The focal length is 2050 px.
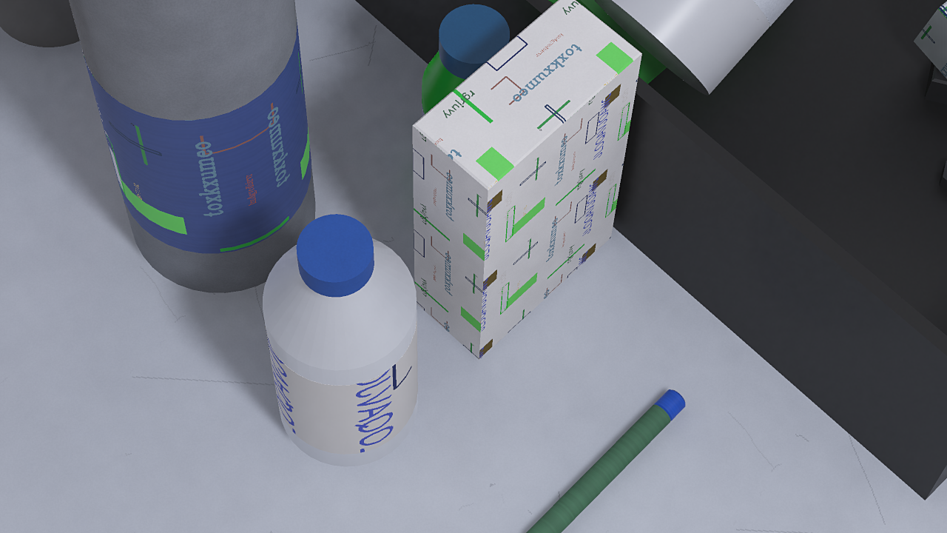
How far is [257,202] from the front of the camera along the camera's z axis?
35.06 inches

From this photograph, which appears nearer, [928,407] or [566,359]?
[928,407]

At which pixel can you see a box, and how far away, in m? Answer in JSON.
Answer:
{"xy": [521, 173], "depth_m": 0.814}

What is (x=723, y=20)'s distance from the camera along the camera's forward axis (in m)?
0.872

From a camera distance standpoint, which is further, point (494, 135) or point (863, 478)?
point (863, 478)

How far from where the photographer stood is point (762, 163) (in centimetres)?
98.8

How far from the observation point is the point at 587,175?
0.879 meters

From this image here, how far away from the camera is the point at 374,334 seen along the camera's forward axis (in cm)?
81.9

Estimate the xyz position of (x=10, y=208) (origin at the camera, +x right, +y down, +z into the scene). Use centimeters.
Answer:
(-22.0, -2.8, 97.2)

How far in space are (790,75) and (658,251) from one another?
0.414ft

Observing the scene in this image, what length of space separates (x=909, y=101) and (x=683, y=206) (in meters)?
0.168

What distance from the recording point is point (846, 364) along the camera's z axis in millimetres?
885

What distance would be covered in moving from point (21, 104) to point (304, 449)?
0.762 feet

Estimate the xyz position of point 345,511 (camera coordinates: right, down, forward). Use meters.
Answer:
(-0.057, 0.109, 0.906)

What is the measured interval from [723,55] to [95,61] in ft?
0.880

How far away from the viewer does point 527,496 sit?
0.911 metres

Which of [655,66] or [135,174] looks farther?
[655,66]

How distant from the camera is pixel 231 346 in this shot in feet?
3.090
